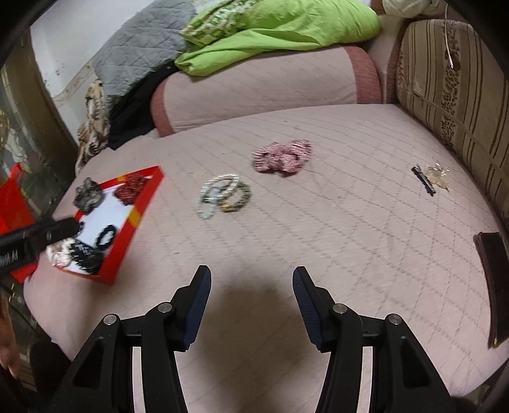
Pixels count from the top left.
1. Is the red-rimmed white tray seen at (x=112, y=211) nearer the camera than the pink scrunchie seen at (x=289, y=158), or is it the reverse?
the pink scrunchie
